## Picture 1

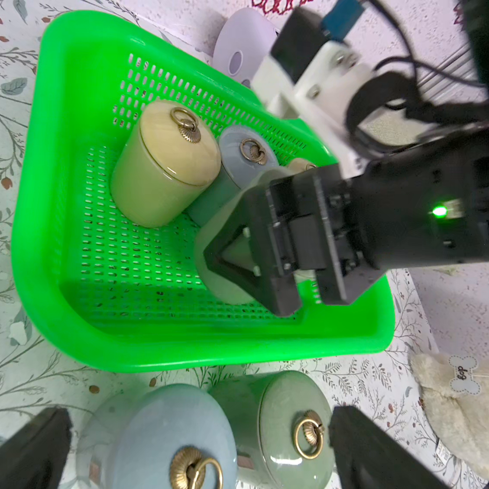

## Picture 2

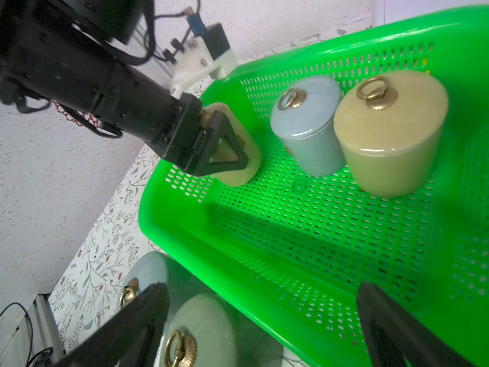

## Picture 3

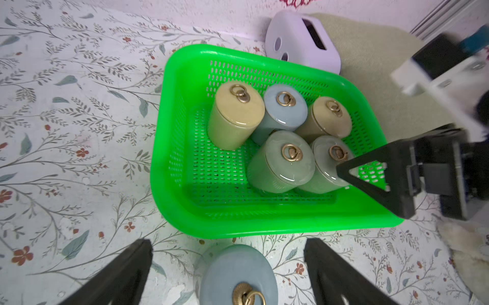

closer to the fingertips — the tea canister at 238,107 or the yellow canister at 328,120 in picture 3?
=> the tea canister
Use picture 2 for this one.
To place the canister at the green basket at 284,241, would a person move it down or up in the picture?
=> down
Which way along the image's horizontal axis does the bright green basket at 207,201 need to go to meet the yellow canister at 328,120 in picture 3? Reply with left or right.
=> right
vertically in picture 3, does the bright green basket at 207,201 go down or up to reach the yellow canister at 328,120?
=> up
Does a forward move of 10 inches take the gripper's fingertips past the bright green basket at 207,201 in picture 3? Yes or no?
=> yes
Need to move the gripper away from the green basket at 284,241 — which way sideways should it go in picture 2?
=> left
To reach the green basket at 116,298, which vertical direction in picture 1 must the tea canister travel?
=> down
